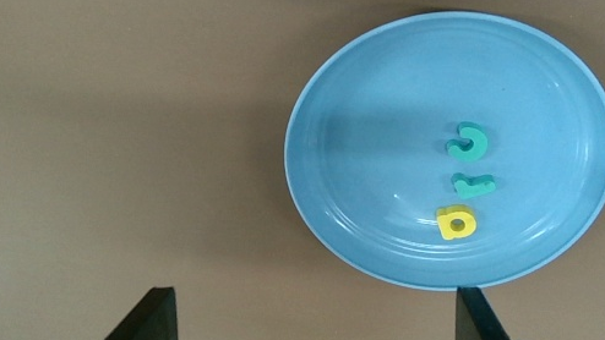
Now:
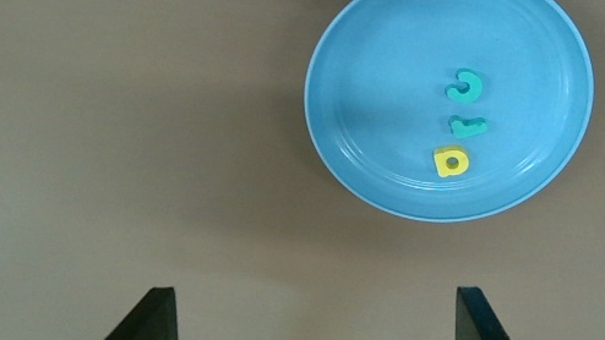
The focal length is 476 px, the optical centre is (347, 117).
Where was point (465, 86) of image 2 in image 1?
[469, 142]
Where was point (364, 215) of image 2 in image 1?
[359, 277]
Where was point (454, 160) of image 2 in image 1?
[460, 222]
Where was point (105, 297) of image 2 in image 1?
out of view
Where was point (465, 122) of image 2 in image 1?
[471, 181]
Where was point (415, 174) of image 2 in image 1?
[415, 236]
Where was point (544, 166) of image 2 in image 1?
[561, 231]
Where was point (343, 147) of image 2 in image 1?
[332, 208]
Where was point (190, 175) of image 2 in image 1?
[166, 235]
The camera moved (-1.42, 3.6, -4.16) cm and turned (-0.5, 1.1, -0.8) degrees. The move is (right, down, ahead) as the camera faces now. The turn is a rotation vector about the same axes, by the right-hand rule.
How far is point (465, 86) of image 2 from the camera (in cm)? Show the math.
Same point in image 1: (469, 142)
Lens distortion: small
Without the rotation = (469, 142) rotated by (0.5, -1.1, 0.8) degrees = (459, 139)
Disparity in y = 139 - 86 = 53 px
Pixels from centre = 139 - 117 = 22 px
Depth = (focal length · move down - pixels from centre · move ahead) / disparity = (476 · 3.6 - 22 · (-4.16)) / 53 = (1713.6 - (-91.52)) / 53 = 1805.12 / 53 = 34.1 cm
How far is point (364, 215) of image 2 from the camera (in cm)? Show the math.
Same point in image 1: (359, 277)
Lens distortion: small
Without the rotation = (359, 277) rotated by (0.5, -1.1, 0.8) degrees = (348, 272)
Disparity in y = 272 - 215 = 57 px
Pixels from centre = 272 - 117 = 155 px
Depth = (focal length · move down - pixels from centre · move ahead) / disparity = (476 · 3.6 - 155 · (-4.16)) / 57 = (1713.6 - (-644.8)) / 57 = 2358.4 / 57 = 41.4 cm
